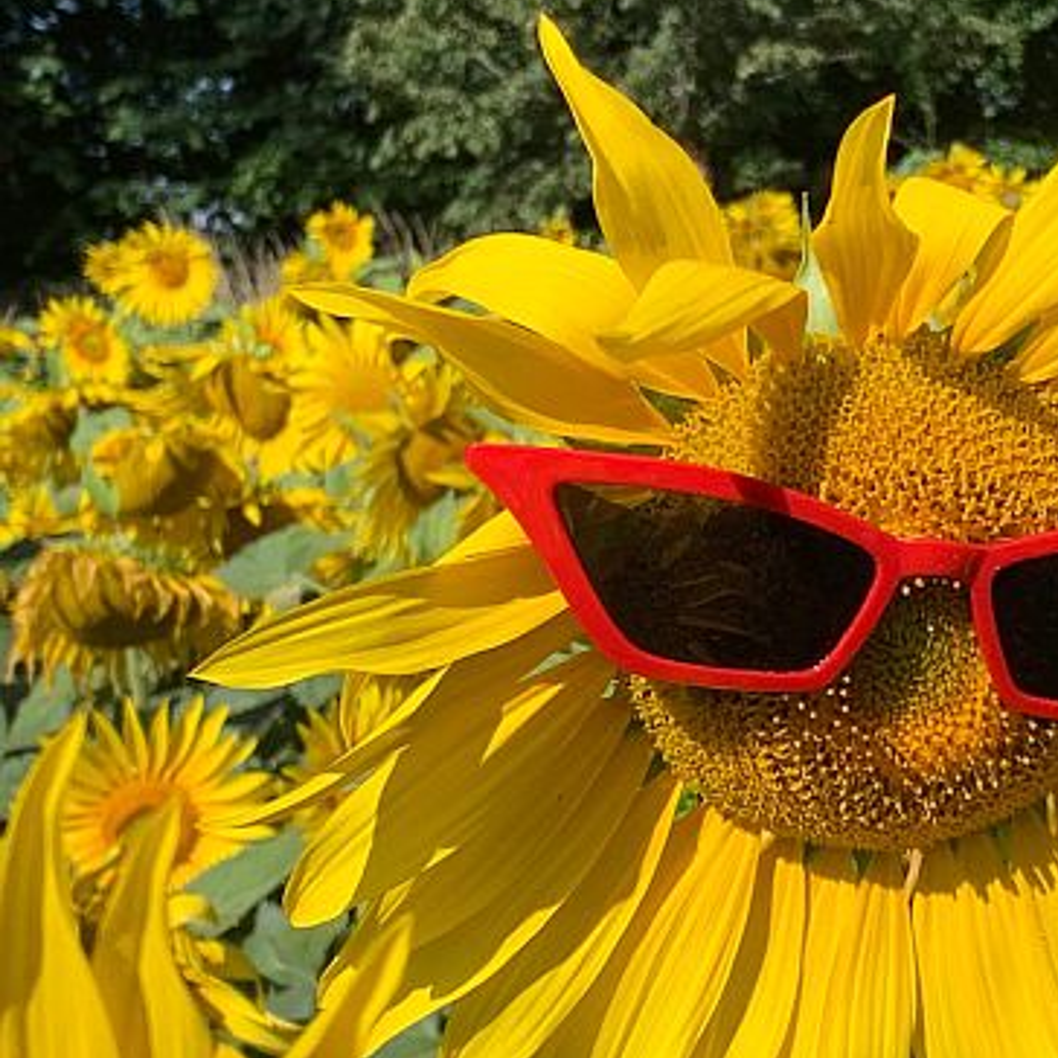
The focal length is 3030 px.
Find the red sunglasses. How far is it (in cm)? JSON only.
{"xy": [841, 574], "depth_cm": 48.7}
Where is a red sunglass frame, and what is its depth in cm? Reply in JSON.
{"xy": [893, 565], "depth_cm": 48.4}
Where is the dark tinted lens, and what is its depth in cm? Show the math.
Location: (716, 576)
Opposite edges: (565, 524), (853, 617)
Apparent size = sqrt((853 - 565)**2 + (617 - 524)**2) = 303 px
Actual size ~ 4.9 cm
Distance = focal length * actual size / apparent size = 3030 * 4.9 / 303 = 49.0 cm
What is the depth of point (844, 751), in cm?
49.9
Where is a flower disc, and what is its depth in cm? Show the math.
Location: (922, 649)
Opposite edges: (853, 847), (928, 335)
Apparent size = sqrt((928 - 853)**2 + (847 - 335)**2) = 517 px
Actual size ~ 8.5 cm
Distance = focal length * actual size / apparent size = 3030 * 8.5 / 517 = 49.8 cm
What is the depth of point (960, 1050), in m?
0.501
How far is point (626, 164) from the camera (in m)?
0.483
